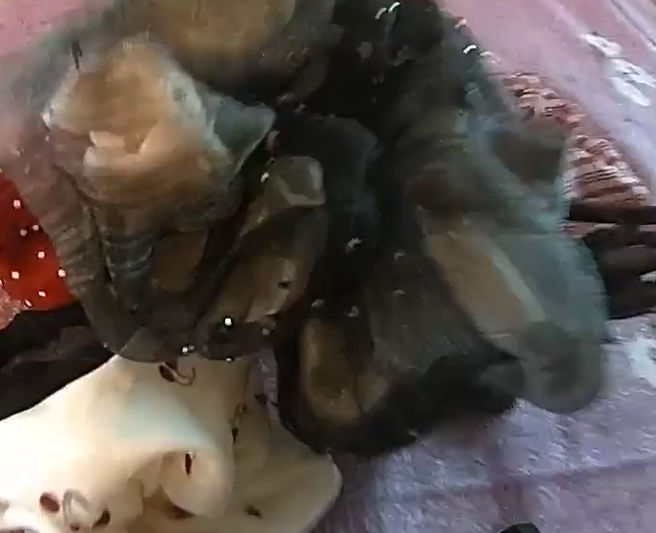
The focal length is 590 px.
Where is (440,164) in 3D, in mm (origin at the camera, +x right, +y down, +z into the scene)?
(17, -16, 88)

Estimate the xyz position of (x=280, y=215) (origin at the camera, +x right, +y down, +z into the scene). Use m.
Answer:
(-0.006, -0.007, 0.079)

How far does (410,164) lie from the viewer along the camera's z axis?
0.291 ft

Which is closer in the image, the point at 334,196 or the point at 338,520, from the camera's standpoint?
the point at 334,196

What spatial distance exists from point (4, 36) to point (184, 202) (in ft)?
0.80

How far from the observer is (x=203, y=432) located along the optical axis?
8.1cm

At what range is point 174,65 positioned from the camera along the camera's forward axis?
71 millimetres

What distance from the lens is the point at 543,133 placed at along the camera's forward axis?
0.10m

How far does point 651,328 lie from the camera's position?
0.517ft

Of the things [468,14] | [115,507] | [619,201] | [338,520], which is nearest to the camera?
[115,507]

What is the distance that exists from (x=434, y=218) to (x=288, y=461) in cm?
4.7

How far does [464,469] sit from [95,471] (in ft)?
0.27

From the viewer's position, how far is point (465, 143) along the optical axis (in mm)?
90

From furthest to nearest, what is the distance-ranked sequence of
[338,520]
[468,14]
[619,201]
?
[468,14], [619,201], [338,520]

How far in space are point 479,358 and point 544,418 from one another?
2.73 inches

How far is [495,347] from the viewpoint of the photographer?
7.6 cm

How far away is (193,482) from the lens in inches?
3.13

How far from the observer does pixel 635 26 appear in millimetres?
322

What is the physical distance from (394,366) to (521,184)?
35 millimetres

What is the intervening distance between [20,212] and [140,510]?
7.8 cm

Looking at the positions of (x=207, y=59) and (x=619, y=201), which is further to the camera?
(x=619, y=201)

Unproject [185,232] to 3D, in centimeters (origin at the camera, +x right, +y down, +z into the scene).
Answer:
(-1.9, -0.5, 7.6)

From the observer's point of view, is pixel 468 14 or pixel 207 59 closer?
pixel 207 59
